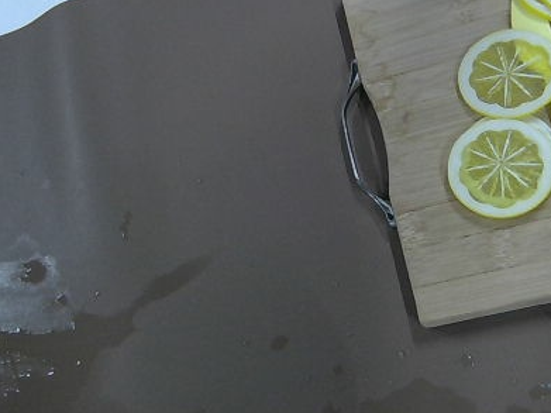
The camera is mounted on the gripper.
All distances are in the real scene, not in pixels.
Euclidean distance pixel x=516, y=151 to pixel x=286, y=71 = 0.168m.
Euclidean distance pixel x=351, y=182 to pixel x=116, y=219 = 0.165m.
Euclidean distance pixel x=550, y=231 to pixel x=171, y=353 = 0.236m.
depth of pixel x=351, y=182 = 0.410m.
